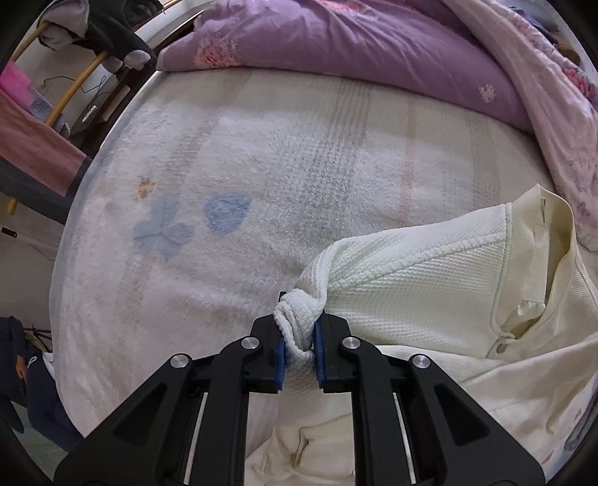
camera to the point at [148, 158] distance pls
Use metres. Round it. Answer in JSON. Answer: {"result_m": 0.26}
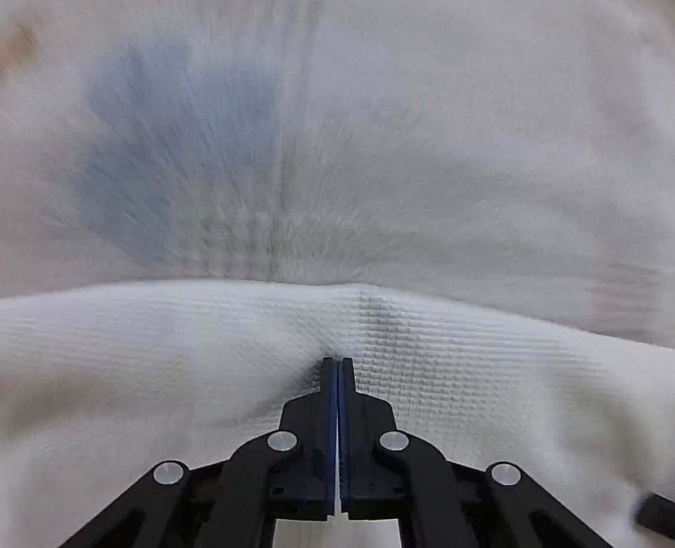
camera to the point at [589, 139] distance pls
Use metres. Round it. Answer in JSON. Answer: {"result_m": 0.15}
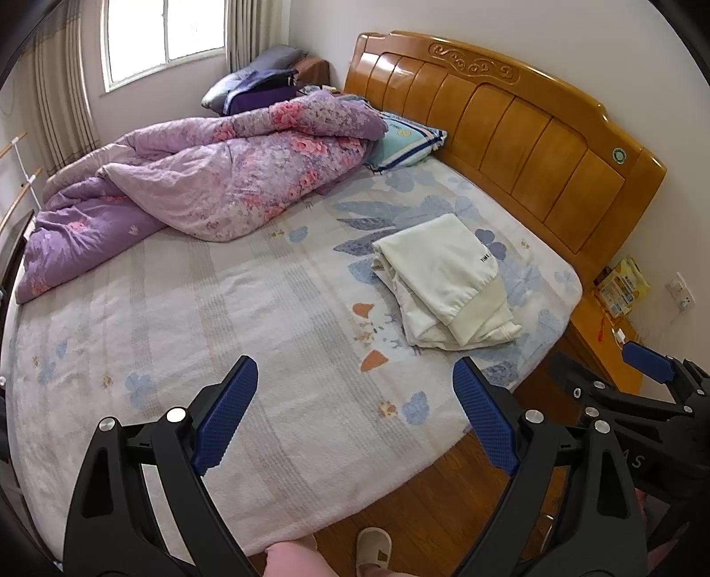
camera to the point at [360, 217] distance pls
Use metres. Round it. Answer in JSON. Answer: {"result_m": 0.84}
